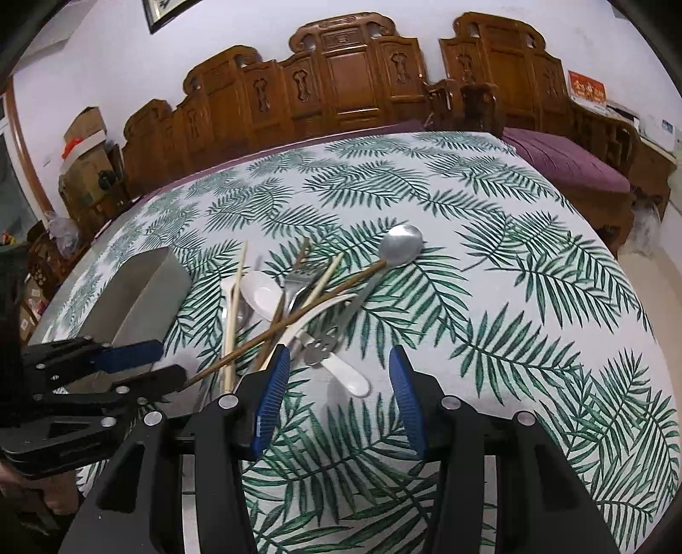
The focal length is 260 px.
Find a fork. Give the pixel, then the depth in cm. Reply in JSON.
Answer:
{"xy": [296, 277], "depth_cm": 22.9}

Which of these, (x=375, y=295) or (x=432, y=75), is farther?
(x=432, y=75)

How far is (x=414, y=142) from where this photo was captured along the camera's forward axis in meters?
0.491

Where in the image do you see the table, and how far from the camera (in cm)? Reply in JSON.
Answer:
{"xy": [532, 298], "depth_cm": 17.9}

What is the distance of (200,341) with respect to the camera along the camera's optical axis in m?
0.224

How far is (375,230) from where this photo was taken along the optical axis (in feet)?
0.932

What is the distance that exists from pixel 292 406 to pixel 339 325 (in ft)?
0.227

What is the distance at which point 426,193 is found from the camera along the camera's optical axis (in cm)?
32.3

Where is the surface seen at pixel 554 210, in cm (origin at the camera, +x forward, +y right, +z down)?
(25.1, 28.5, -10.2)

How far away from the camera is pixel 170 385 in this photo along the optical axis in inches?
5.32

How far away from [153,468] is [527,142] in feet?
3.629

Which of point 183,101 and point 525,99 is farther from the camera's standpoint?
point 183,101

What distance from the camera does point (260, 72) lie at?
97.5cm

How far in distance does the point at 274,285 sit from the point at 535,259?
0.256 m

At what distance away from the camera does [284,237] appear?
1.034 feet

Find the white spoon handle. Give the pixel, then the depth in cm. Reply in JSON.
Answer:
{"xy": [350, 376], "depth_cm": 17.2}

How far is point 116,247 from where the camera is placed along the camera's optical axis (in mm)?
516

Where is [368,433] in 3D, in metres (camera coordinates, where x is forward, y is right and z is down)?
(0.143, 0.018, 0.090)

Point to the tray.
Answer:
(141, 293)

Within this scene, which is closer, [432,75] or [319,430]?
[319,430]

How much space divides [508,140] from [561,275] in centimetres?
77.9

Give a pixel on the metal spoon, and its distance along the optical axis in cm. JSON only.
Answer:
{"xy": [400, 246], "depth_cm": 23.2}
